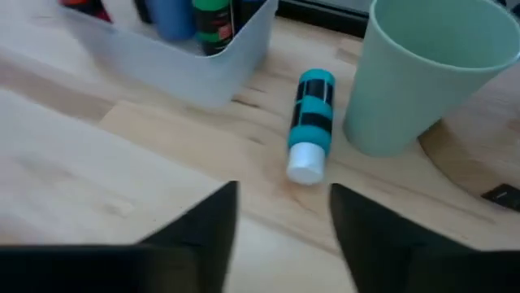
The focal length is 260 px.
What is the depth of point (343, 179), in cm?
21.3
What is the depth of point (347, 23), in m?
0.31
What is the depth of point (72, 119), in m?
0.24
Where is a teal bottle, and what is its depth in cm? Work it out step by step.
Location: (311, 122)
Edge pixels: (290, 123), (332, 129)
Size in the image = √((332 - 290)² + (129 - 123)²) = 42 px
Real size ≈ 3.2 cm
Distance from the camera = focal length × real size / size in the image = 260 × 3.2 / 42 = 19.8 cm
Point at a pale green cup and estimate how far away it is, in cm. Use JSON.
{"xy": [422, 73], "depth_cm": 14.0}
